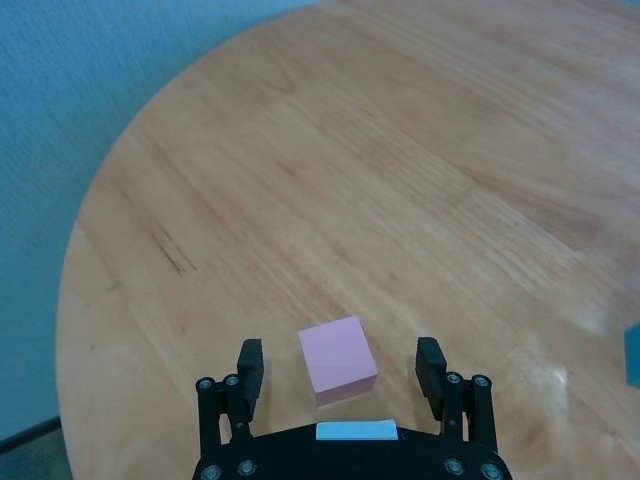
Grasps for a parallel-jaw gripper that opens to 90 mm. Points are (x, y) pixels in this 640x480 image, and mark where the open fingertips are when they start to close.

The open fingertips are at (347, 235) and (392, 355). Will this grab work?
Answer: No

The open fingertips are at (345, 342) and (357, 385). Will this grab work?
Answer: No

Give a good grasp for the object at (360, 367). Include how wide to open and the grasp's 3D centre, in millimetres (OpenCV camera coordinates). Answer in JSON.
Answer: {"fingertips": [[286, 381], [385, 352]], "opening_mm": 52, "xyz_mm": [11, 61, 196]}

